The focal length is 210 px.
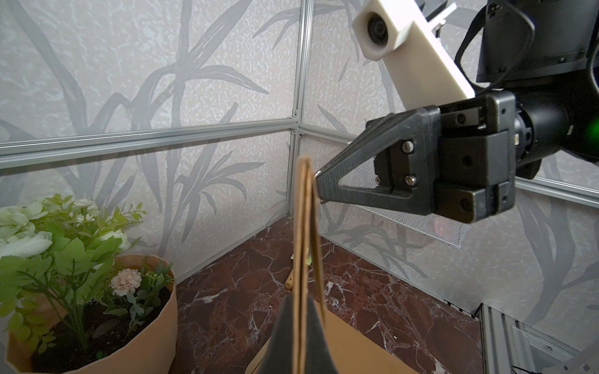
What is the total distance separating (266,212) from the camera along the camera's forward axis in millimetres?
888

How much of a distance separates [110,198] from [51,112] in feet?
0.558

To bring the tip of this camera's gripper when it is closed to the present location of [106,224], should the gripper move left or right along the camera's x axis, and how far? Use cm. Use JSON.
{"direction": "left", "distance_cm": 30.0}

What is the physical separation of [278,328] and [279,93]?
2.500 ft

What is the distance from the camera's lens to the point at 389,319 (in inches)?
21.84

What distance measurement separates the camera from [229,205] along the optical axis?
2.338ft

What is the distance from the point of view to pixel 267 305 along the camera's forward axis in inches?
21.96

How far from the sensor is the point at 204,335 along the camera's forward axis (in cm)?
47.7

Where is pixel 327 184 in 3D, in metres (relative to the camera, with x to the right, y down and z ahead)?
(0.019, -0.001, 0.137)

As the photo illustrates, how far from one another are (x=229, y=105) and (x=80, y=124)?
31.8 cm

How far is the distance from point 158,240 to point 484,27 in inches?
27.23

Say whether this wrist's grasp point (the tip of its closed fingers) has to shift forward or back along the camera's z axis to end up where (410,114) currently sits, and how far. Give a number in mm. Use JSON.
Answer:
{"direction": "forward", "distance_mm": 37}

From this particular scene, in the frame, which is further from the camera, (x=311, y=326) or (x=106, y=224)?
(x=106, y=224)

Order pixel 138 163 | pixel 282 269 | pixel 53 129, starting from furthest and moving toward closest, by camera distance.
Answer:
pixel 282 269
pixel 138 163
pixel 53 129

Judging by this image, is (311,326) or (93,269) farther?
(93,269)

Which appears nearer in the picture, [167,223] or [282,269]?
[167,223]

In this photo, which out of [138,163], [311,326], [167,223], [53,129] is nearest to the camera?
[311,326]

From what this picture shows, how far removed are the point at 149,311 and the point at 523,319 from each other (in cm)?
92.4

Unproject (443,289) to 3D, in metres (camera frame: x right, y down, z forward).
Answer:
(0.476, 0.317, 0.685)

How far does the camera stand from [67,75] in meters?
0.345

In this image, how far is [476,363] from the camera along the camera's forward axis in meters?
0.483

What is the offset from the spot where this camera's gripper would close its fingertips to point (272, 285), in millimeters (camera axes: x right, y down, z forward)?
(-75, 223, 519)

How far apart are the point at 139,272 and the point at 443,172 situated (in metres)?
0.479

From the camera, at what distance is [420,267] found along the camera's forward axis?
0.713 meters

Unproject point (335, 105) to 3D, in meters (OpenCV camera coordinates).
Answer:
(0.133, -0.269, 0.748)

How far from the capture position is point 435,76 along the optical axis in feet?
0.452

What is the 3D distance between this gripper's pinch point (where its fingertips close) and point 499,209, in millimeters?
123
